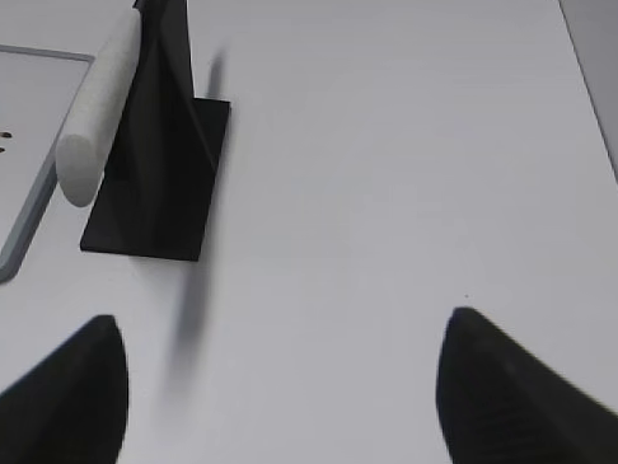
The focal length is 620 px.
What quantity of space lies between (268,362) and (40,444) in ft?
0.97

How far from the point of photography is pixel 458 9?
0.61m

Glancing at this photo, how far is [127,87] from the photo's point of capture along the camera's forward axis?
316mm

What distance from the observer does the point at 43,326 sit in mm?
374

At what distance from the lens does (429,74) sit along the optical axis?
547mm

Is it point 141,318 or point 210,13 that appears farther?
point 210,13

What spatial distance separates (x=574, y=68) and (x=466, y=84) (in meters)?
0.11

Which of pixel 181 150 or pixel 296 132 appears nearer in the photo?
pixel 181 150

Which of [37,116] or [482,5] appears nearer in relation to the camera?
[37,116]

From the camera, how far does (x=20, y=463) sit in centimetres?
7.4

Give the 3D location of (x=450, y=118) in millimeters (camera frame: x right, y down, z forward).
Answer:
(116, -92, 514)

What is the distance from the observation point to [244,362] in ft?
1.22

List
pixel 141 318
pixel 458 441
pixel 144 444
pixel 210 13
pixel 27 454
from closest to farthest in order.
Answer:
pixel 27 454 → pixel 458 441 → pixel 144 444 → pixel 141 318 → pixel 210 13

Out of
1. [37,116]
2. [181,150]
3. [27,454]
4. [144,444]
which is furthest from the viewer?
[37,116]

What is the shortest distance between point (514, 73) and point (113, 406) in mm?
523

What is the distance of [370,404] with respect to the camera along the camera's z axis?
14.22 inches

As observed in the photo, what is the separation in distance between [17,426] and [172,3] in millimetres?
356

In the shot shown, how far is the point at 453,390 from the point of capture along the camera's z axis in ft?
0.38

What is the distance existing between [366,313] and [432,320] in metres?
0.04

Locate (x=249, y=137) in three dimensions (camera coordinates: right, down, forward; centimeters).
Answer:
(-4.6, -7.3, 48.3)

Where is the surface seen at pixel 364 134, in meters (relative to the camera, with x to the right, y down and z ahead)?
(0.044, -0.078, 0.496)

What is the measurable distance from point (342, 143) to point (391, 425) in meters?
0.22

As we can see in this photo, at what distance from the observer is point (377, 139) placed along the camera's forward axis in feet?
1.62
